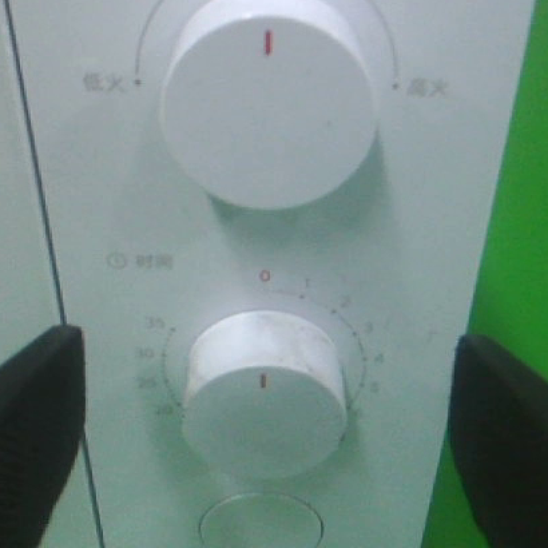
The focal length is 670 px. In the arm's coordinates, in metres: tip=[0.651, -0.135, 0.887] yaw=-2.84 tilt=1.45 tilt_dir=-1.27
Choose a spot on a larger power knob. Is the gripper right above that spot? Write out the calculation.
Larger power knob: pixel (266, 92)
Where the gripper would land: below the image
Gap right in the image: about -0.003 m
Gap up in the image: about 0.013 m
Image right, in the arm's axes = (cos(yaw), sin(yaw)) = (cos(-2.84), sin(-2.84)) = (-0.955, -0.297)
Image up, in the arm's axes = (-sin(yaw), cos(yaw)) = (0.297, -0.955)
Move = gap right * image right + gap up * image up = -0.003 * (-0.955, -0.297) + 0.013 * (0.297, -0.955) = (0.007, -0.012) m
Goal = tip + move = (0.651, -0.135) + (0.007, -0.012) = (0.658, -0.147) m
Distance to move = sqrt(0.007^2 + (-0.012)^2) = 0.014 m
Lined up (within 0.02 m)? 0.014 < 0.02, so yes
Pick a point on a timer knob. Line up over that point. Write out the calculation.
Timer knob: pixel (263, 394)
Where the gripper would land: below the image
Gap right in the image: about -0.002 m
Gap up in the image: about 0.015 m
Image right, in the arm's axes = (cos(yaw), sin(yaw)) = (cos(-2.84), sin(-2.84)) = (-0.955, -0.297)
Image up, in the arm's axes = (-sin(yaw), cos(yaw)) = (0.297, -0.955)
Move = gap right * image right + gap up * image up = -0.002 * (-0.955, -0.297) + 0.015 * (0.297, -0.955) = (0.006, -0.014) m
Goal = tip + move = (0.651, -0.135) + (0.006, -0.014) = (0.657, -0.149) m
Distance to move = sqrt(0.006^2 + (-0.014)^2) = 0.015 m
Lined up to begin with (within 0.02 m)? 0.015 < 0.02, so yes
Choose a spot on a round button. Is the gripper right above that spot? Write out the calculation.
Round button: pixel (261, 524)
Where the gripper would land: below the image
Gap right in the image: about 0.000 m
Gap up in the image: about 0.034 m
Image right, in the arm's axes = (cos(yaw), sin(yaw)) = (cos(-2.84), sin(-2.84)) = (-0.955, -0.297)
Image up, in the arm's axes = (-sin(yaw), cos(yaw)) = (0.297, -0.955)
Move = gap right * image right + gap up * image up = 0.000 * (-0.955, -0.297) + 0.034 * (0.297, -0.955) = (0.010, -0.032) m
Goal = tip + move = (0.651, -0.135) + (0.010, -0.032) = (0.661, -0.167) m
Distance to move = sqrt(0.010^2 + (-0.032)^2) = 0.034 m
Lined up (within 0.02 m)? 0.034 >= 0.02, so no
